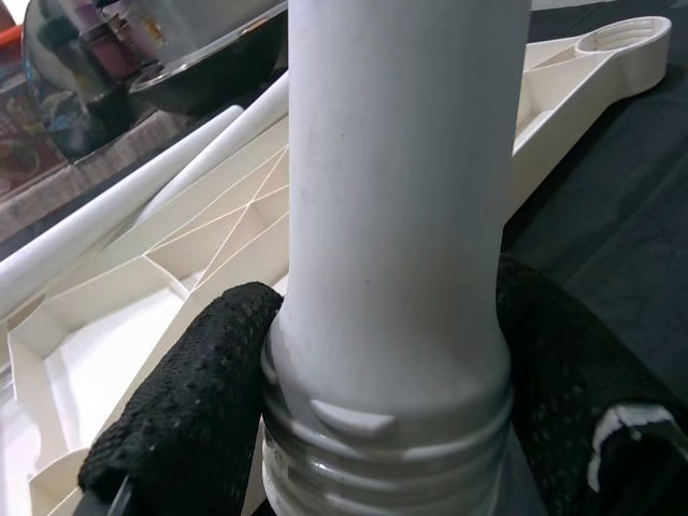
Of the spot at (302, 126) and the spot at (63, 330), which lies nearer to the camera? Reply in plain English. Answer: The spot at (302, 126) is nearer the lens.
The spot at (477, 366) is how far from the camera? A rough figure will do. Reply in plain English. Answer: 68 mm, roughly.
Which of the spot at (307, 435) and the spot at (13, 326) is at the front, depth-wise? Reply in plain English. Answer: The spot at (307, 435), it seems.
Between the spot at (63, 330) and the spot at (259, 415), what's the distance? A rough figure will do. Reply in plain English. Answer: 325 mm
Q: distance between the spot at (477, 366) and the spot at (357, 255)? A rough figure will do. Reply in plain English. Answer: 26 mm or so.
